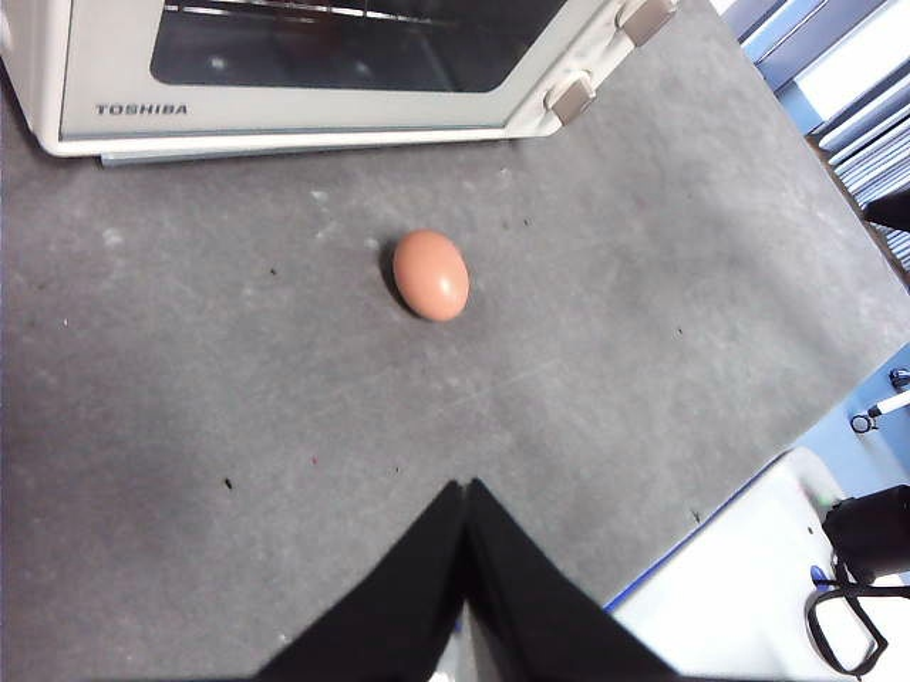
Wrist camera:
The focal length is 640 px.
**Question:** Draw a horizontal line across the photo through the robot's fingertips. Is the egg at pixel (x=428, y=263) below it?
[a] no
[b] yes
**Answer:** a

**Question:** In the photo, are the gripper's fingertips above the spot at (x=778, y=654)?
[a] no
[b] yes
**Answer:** b

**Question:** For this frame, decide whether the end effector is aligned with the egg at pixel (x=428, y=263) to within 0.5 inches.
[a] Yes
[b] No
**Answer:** b

